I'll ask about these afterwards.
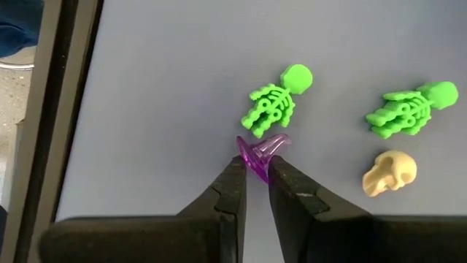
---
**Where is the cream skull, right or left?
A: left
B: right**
B

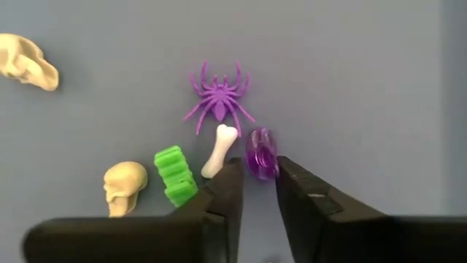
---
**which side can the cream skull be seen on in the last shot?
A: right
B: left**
B

